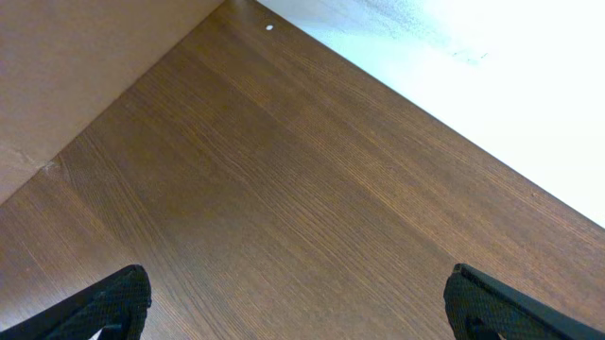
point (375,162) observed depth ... 435 millimetres
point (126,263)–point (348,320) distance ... 306 millimetres
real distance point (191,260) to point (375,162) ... 286 millimetres
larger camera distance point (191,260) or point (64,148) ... Point (64,148)
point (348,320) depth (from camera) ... 375 millimetres
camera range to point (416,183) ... 422 millimetres
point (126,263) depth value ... 417 millimetres
